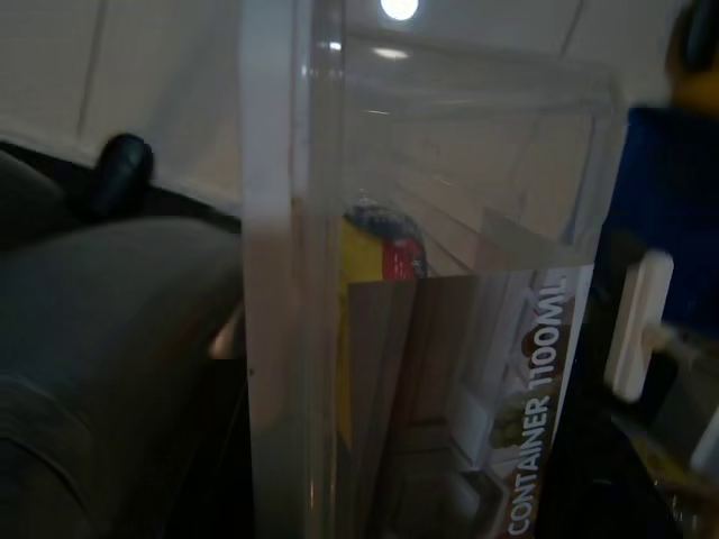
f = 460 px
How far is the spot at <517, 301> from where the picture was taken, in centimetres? About 6.4 centimetres.
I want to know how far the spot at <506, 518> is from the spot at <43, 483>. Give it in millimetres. approx 109 millimetres
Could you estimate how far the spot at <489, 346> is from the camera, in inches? 2.6 inches.
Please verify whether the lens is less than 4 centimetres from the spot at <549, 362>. no
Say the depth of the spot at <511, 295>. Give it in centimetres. It's roughly 6.3 centimetres from the lens.
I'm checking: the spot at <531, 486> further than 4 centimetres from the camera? yes
